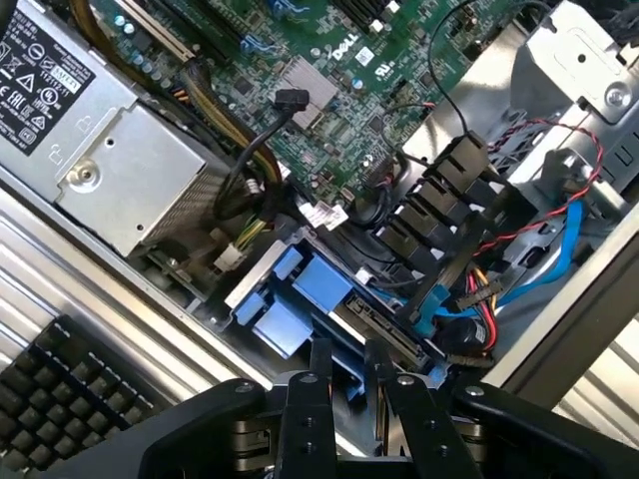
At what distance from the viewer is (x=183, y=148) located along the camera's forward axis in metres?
0.190

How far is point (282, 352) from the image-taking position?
0.212 m

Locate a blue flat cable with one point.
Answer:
(574, 230)

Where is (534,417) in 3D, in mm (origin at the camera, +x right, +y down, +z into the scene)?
(50, 41, 91)

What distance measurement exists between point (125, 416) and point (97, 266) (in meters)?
0.135

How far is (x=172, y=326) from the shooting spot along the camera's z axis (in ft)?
1.222

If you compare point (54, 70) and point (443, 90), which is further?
point (443, 90)

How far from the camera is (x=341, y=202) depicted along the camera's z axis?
13.66 inches

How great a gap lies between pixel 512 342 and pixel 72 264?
1.189ft

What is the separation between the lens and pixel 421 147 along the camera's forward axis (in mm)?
361

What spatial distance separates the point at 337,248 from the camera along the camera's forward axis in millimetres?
280

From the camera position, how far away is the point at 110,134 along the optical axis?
187 mm

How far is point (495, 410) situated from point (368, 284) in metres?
0.174

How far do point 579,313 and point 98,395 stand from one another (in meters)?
0.365

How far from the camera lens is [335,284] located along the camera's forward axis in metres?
0.213

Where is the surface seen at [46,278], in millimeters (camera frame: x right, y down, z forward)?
(-250, 32, 356)

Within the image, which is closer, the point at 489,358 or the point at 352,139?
the point at 489,358

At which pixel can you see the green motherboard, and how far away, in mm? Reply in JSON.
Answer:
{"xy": [329, 60], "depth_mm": 335}

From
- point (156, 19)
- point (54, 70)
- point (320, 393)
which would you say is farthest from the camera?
point (156, 19)

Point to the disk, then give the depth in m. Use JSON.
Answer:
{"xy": [299, 290], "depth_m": 0.209}
